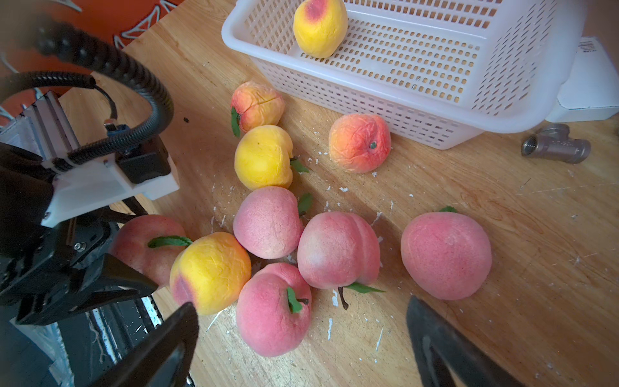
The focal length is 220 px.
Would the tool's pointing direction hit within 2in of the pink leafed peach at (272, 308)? no
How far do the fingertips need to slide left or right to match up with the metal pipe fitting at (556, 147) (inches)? 10.9in to the right, approximately.
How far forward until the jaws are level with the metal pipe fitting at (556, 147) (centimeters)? Approx. 17.1cm.
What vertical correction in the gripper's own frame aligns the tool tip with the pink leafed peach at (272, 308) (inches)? The gripper should go 3.1in down.
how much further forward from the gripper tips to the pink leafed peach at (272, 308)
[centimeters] 6.0cm more.
